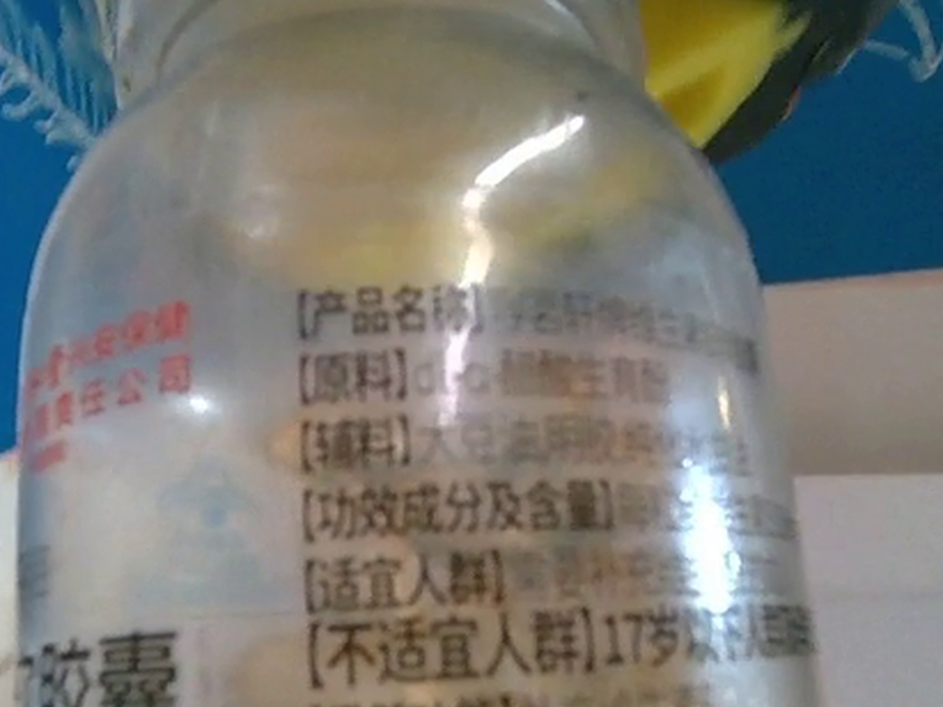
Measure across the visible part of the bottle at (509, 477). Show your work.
Actual size ≈ 5.1 cm
Edge pixels: (21, 477), (788, 477)
Size in the image = 788 - 21 = 767 px
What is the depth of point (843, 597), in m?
0.49
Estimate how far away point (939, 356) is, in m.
0.62
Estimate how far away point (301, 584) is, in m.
0.05
